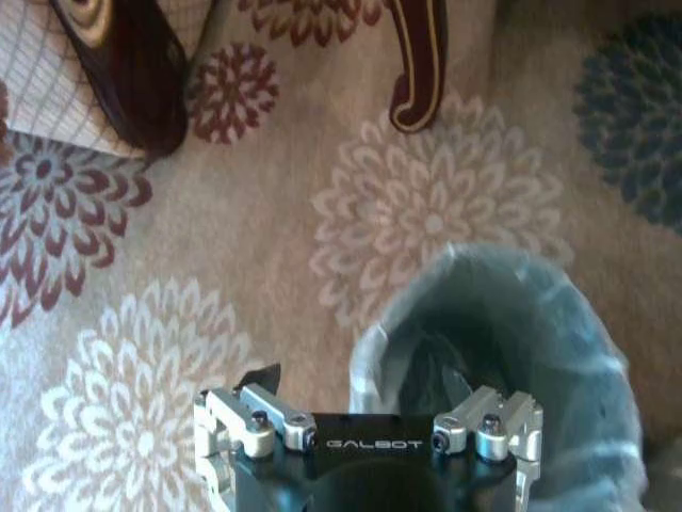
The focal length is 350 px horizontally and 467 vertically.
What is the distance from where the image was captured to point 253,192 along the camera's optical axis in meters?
0.66

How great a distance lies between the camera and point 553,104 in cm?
61.2

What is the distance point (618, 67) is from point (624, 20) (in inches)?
3.24

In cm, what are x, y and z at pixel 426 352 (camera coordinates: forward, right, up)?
(53.2, 12.2, -10.9)

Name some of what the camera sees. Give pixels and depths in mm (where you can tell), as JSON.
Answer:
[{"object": "trash bin", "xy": [512, 320]}, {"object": "patterned carpet", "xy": [128, 353], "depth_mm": 609}]

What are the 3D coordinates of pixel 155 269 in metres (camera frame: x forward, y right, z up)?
(0.637, -0.357, -0.015)

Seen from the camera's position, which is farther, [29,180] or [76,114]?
[29,180]

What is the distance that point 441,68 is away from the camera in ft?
1.90

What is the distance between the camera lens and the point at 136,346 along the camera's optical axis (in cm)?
60.8

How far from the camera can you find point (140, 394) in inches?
23.17

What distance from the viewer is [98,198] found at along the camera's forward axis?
70.3 centimetres

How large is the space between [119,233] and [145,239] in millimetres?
61

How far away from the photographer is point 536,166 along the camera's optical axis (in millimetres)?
583

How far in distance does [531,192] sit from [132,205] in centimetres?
74.4

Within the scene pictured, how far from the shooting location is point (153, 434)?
1.858 feet

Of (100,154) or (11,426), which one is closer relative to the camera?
(11,426)

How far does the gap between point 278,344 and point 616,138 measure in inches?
24.33

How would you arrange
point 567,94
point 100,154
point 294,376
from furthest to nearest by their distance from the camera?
point 100,154
point 567,94
point 294,376
